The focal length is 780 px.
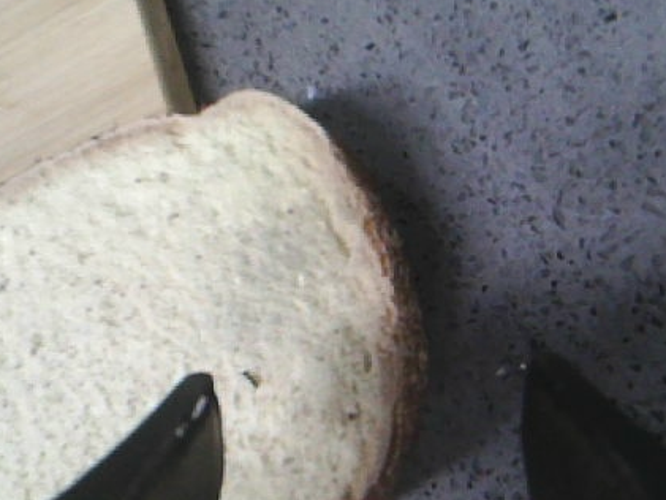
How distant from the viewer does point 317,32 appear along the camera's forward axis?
21.1 cm

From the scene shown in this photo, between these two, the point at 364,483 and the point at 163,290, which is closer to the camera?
the point at 364,483

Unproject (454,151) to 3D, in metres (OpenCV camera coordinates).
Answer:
(0.030, -0.024, 0.189)

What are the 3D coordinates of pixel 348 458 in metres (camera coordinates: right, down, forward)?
(0.003, 0.039, 0.150)

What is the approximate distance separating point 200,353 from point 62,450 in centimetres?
3.8

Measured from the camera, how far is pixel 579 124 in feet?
0.584

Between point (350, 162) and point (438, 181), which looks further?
point (438, 181)

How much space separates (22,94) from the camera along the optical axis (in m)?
0.224

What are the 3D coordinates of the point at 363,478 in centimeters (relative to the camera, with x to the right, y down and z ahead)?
(0.6, 4.3, 14.9)

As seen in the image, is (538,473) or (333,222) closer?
(538,473)

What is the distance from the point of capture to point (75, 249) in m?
0.185

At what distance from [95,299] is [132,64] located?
0.227 ft

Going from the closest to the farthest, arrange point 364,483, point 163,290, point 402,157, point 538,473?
point 538,473
point 364,483
point 163,290
point 402,157

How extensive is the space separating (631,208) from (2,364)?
0.485 ft

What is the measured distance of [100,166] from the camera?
0.186m

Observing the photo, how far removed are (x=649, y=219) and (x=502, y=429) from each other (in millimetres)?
56

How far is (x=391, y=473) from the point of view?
0.150 meters

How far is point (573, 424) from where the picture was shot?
91mm

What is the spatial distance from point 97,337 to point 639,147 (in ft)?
0.421

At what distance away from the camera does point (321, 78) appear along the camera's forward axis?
0.207 m

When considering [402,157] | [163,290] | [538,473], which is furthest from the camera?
[402,157]

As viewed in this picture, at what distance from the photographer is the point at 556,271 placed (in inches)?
6.85

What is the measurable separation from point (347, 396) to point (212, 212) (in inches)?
1.99
